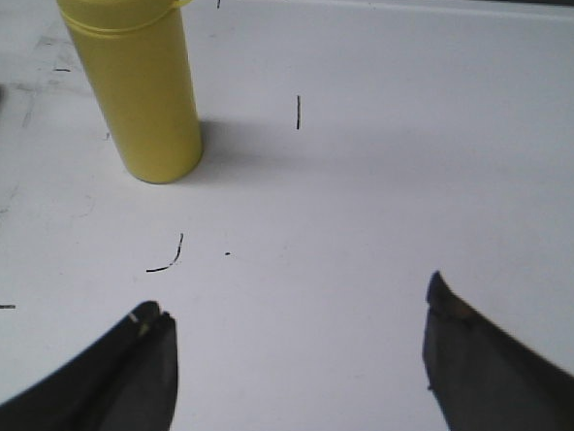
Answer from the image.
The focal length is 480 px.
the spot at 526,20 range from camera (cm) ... 48.6
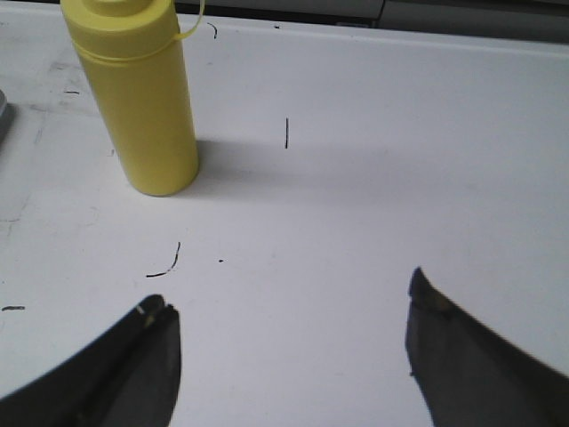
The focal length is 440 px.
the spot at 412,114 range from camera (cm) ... 44.2
